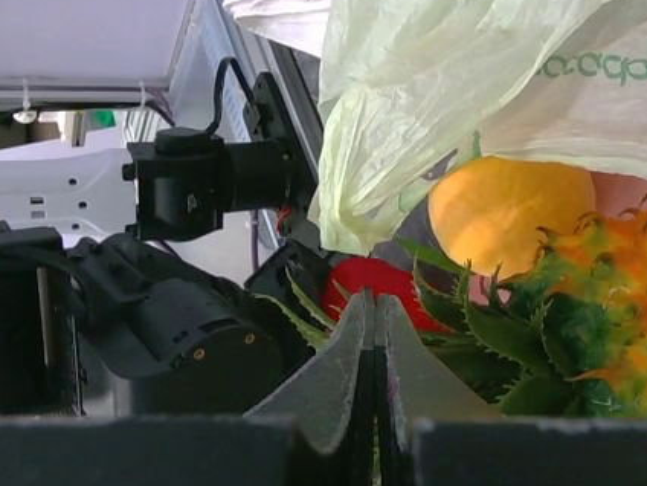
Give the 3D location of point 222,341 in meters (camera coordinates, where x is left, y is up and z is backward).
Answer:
(0.039, -0.038, -0.239)

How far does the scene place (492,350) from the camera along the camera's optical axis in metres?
0.203

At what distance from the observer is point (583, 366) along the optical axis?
0.205m

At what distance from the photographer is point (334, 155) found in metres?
0.226

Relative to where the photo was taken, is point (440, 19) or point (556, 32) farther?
point (440, 19)

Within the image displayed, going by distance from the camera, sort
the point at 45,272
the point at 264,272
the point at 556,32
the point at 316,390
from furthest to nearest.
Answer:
the point at 264,272 > the point at 45,272 > the point at 556,32 > the point at 316,390

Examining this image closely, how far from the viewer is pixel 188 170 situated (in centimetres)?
47.9

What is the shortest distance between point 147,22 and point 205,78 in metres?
0.120

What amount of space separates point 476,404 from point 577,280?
14.9 centimetres

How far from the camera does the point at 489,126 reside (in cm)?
23.5

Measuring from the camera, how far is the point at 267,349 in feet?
0.832

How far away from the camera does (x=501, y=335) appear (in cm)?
20.9

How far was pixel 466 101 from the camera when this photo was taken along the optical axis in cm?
20.1

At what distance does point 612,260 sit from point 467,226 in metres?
0.067

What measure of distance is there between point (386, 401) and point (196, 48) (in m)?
0.728

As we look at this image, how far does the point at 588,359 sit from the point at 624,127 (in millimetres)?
82

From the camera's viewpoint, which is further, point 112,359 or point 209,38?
point 209,38

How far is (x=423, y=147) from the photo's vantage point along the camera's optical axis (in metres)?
0.210

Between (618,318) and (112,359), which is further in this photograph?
(112,359)

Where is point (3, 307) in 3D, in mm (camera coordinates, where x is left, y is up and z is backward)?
(128, -26, -254)

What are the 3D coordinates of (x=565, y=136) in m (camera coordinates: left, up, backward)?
(-0.086, 0.038, -0.204)

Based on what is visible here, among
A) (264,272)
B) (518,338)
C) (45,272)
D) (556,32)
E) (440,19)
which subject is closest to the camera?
(556,32)

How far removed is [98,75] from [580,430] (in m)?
0.888
